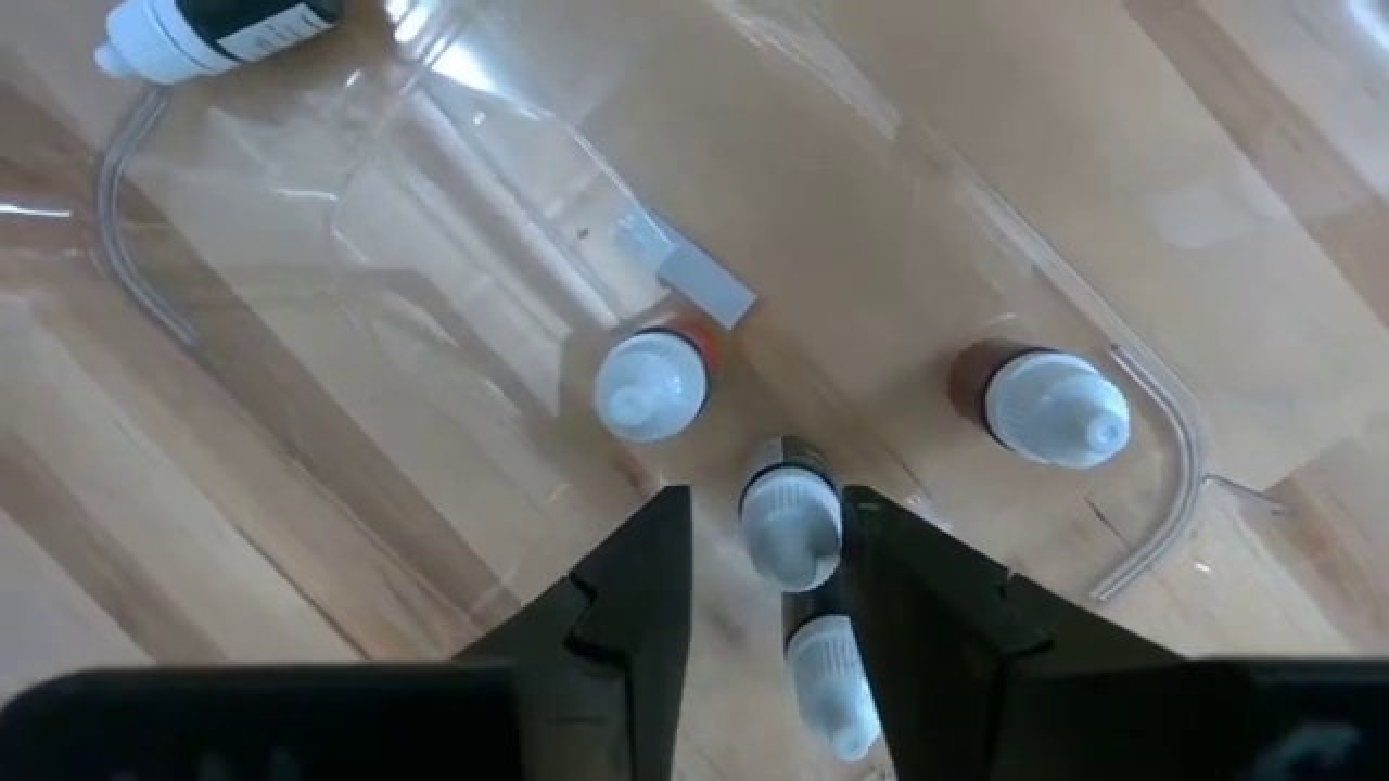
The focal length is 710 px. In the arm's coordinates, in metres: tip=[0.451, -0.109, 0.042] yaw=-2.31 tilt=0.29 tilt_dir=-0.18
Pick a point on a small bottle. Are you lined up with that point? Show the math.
Small bottle: at (793, 521)
Where the gripper would land: (773, 512)
Offset right in the picture ≈ 0.003 m
Offset up in the picture ≈ -0.001 m
Picture right, in the arm's axes = (cos(yaw), sin(yaw)) = (cos(-2.31), sin(-2.31)) = (-0.674, -0.739)
Picture up, in the arm's axes = (-sin(yaw), cos(yaw)) = (0.739, -0.674)
Move = offset right × picture right + offset up × picture up = 0.003 × (-0.674, -0.739) + (-0.001) × (0.739, -0.674) = (-0.003, -0.002) m
New position = tip + move = (0.451, -0.109) + (-0.003, -0.002) = (0.448, -0.111) m
Length of the move = √((-0.003)² + (-0.002)²) = 0.004 m
Lined up (within 0.02 m)? 0.004 < 0.02, so yes
